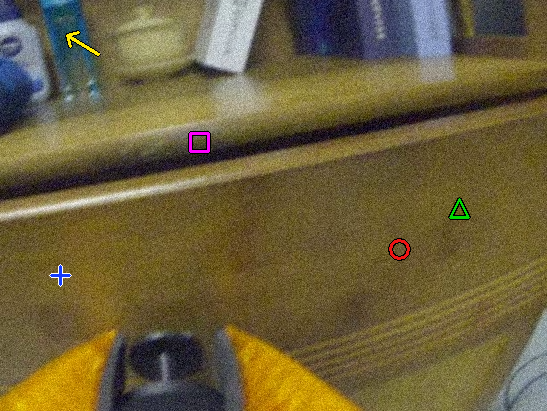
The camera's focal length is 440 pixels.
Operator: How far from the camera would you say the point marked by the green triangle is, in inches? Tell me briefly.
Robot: Estimated at 6.9 inches.
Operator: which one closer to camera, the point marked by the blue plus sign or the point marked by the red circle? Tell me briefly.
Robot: The point marked by the blue plus sign is nearer the lens.
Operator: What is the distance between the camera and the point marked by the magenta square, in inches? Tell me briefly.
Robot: Around 6.7 inches.
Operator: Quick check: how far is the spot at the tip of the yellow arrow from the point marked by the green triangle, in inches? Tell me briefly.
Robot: Just about 15.2 inches.
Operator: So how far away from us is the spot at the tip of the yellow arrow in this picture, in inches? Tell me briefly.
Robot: 14.3 inches from the camera.
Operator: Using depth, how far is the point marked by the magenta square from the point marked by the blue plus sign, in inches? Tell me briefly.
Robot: Roughly 3.1 inches in a straight line.
